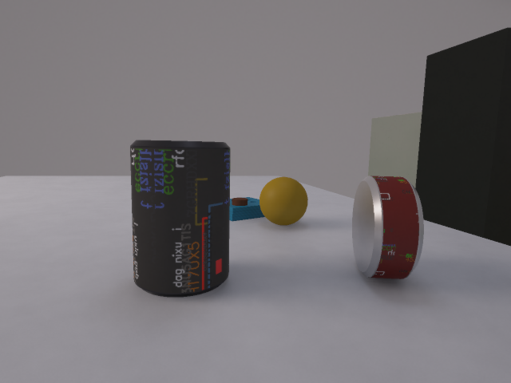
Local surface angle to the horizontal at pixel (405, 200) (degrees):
49
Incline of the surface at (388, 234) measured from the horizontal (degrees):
84
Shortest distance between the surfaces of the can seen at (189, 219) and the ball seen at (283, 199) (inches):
6
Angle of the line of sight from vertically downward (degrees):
82
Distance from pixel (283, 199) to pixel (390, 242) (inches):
8
